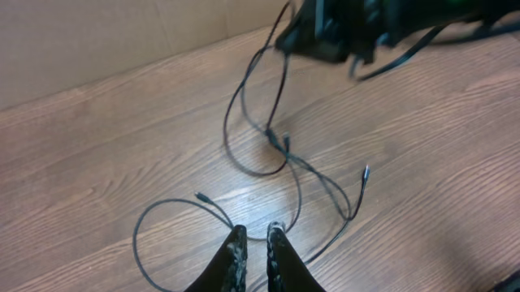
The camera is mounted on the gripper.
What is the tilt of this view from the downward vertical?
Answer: 22 degrees
